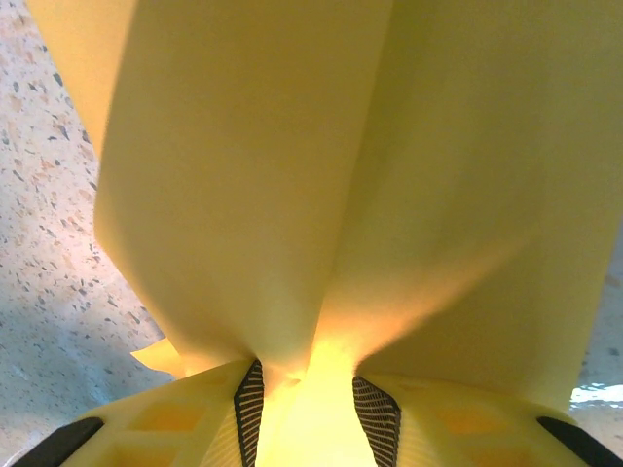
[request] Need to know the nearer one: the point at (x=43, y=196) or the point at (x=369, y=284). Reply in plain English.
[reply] Comparing how far the point at (x=43, y=196) and the point at (x=369, y=284) are from the camera, the nearer is the point at (x=369, y=284).
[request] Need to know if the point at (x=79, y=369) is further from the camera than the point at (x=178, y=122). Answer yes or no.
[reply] Yes.
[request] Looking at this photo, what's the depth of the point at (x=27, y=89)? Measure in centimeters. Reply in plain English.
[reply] The camera is separated from the point at (x=27, y=89) by 8.3cm.
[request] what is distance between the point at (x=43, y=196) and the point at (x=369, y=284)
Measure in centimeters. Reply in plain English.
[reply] The direct distance between the point at (x=43, y=196) and the point at (x=369, y=284) works out to 9.1cm.
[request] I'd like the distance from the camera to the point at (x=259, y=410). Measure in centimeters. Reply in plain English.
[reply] In camera coordinates, the point at (x=259, y=410) has a depth of 9.2cm.
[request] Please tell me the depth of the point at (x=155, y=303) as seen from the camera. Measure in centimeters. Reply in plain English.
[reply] As far as I can tell, the point at (x=155, y=303) is 9.7cm from the camera.
